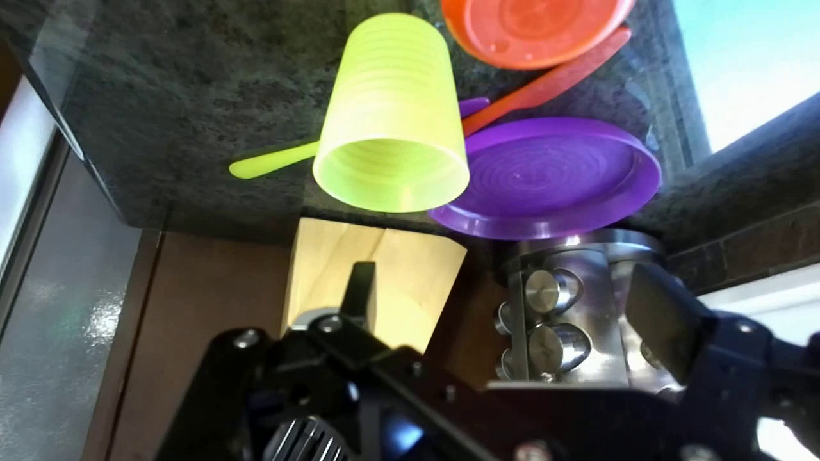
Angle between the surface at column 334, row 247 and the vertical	1 deg
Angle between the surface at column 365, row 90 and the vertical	9 deg
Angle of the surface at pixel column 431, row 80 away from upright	8 deg
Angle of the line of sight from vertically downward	67 deg
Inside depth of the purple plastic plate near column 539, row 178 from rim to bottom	2cm
